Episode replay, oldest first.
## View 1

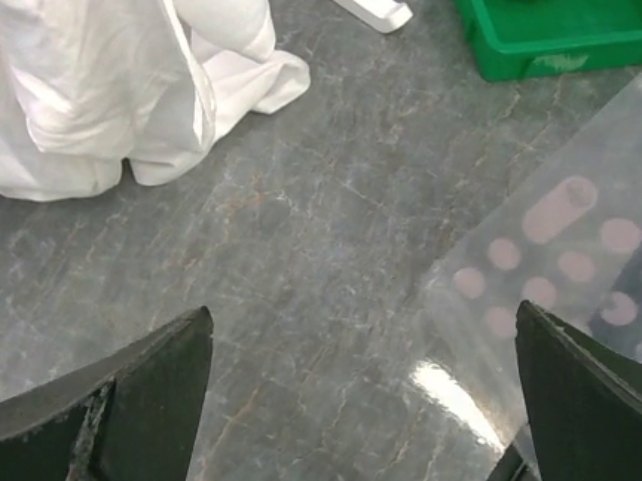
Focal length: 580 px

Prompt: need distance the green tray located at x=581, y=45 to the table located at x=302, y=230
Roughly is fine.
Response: 32cm

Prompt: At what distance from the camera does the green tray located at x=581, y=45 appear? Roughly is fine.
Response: 54cm

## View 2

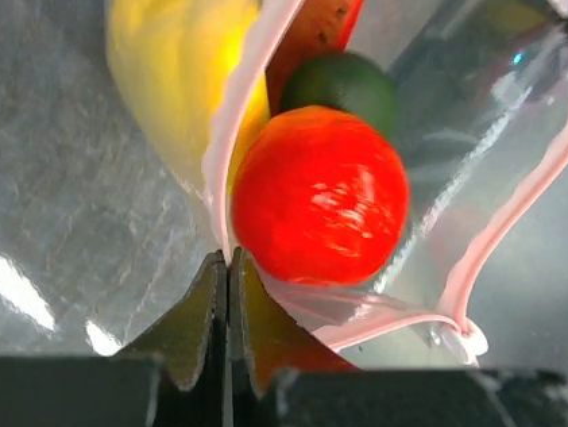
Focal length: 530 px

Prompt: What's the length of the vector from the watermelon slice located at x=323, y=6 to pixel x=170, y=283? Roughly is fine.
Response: 27cm

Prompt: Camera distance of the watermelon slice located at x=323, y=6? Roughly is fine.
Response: 25cm

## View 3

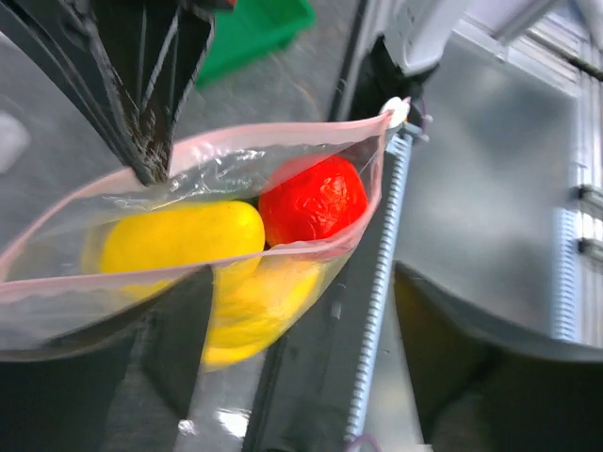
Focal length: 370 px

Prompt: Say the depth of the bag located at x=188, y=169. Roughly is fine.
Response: 19cm

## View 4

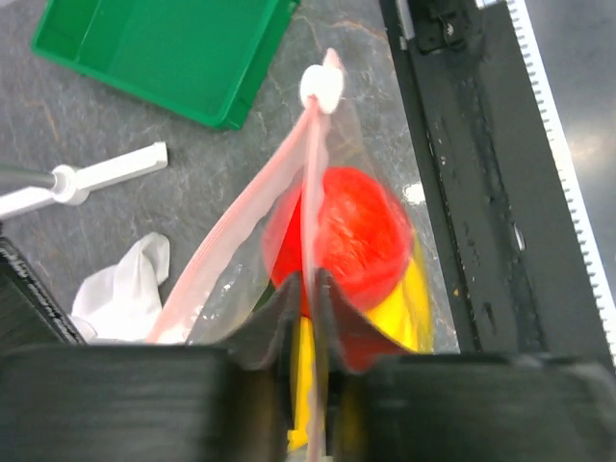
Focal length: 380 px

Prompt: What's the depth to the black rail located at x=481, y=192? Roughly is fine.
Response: 40cm

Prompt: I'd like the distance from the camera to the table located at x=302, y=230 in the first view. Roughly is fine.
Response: 52cm

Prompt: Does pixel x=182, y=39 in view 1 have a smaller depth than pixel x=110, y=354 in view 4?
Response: no

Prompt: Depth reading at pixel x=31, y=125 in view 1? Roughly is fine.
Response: 33cm

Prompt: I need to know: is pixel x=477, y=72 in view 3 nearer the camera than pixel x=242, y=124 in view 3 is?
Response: no

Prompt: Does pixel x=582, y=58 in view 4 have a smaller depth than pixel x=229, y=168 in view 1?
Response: yes

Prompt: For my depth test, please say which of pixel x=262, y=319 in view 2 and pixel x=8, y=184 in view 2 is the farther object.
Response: pixel x=8, y=184 in view 2

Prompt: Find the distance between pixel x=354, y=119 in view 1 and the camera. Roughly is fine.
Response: 57cm

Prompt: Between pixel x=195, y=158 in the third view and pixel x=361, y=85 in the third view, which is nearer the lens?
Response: pixel x=195, y=158 in the third view

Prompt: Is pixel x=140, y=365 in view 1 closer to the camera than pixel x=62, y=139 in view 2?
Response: yes

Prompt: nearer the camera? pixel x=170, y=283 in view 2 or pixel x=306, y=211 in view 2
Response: pixel x=306, y=211 in view 2

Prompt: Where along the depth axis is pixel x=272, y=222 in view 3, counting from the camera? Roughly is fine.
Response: 24cm

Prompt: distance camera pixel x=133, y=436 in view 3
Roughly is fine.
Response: 8cm

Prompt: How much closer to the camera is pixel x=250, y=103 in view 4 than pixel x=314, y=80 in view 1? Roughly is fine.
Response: 9cm

